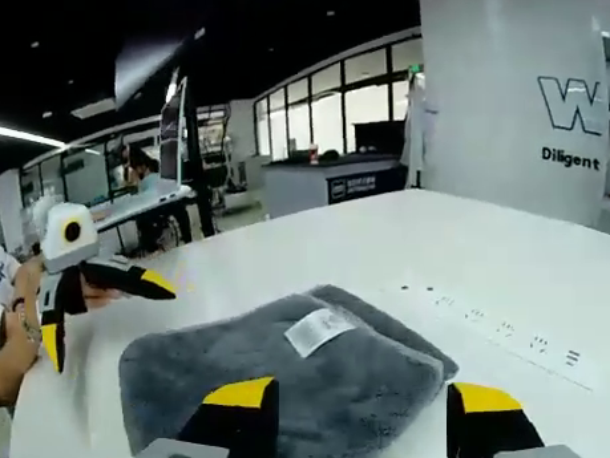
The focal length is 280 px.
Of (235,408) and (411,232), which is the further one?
(411,232)

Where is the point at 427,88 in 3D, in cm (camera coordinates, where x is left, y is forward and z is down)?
(-108.8, 224.7, -137.9)

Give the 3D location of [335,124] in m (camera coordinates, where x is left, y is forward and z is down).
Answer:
(-0.453, 4.415, -1.748)

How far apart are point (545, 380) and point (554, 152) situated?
2.33 m

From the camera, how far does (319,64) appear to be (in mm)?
4298

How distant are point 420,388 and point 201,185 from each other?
2.265ft

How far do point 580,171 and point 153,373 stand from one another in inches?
100.02

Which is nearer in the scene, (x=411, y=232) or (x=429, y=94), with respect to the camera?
(x=411, y=232)

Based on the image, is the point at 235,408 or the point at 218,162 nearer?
the point at 235,408

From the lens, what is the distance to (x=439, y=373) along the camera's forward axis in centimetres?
15.1

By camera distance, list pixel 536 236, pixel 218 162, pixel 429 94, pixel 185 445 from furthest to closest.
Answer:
pixel 218 162
pixel 429 94
pixel 536 236
pixel 185 445

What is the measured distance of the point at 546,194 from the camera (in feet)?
5.37

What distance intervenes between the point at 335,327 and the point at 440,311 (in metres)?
0.15

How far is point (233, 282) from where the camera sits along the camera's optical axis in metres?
0.42

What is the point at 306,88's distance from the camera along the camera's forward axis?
192.83 inches

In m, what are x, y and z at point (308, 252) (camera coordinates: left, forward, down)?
(-0.007, 0.497, 0.042)

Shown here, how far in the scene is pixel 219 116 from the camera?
5.75 meters

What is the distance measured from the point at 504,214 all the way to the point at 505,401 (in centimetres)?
73.7

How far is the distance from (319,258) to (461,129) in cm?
234.0

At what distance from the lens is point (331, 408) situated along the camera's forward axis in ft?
0.47

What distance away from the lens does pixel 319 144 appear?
16.017 ft

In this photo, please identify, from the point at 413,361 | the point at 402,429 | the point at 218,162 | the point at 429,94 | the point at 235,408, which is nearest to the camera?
the point at 235,408

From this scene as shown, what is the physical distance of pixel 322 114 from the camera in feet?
15.35
